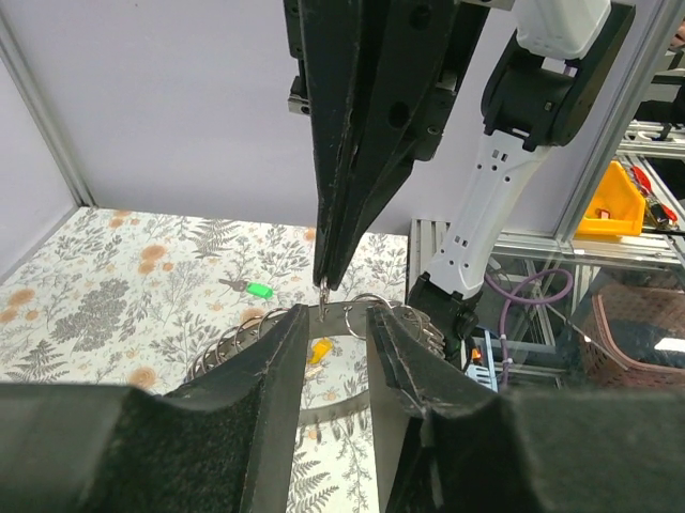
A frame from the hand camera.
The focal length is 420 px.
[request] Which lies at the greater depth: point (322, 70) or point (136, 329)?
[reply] The more distant is point (136, 329).
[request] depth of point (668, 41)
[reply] It's roughly 56.4 centimetres from the lens.
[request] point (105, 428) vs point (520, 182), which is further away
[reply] Point (520, 182) lies farther out.
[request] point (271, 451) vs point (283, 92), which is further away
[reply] That would be point (283, 92).
